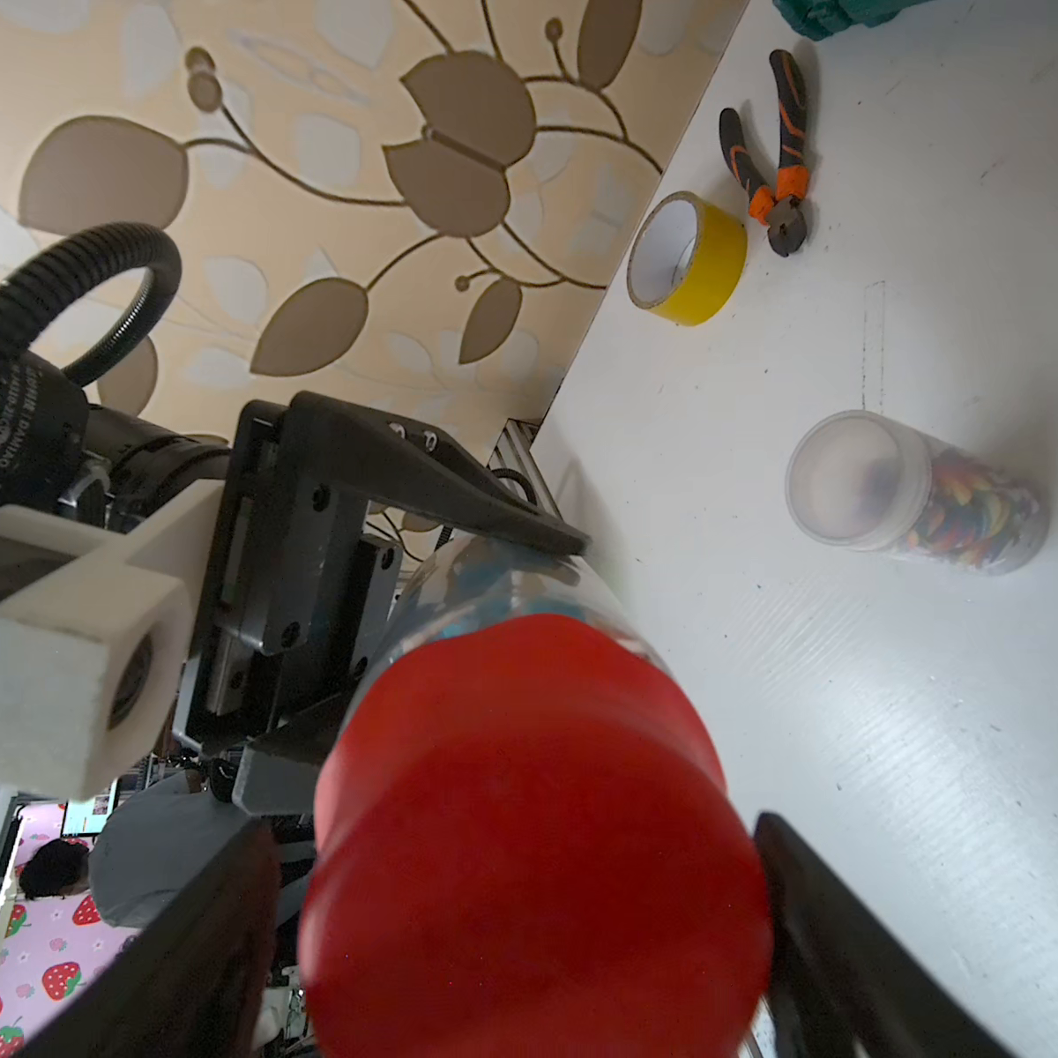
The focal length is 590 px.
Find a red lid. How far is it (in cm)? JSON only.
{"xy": [538, 909], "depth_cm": 7.0}
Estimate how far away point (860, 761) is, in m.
0.34
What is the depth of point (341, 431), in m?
0.16
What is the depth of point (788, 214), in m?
0.42
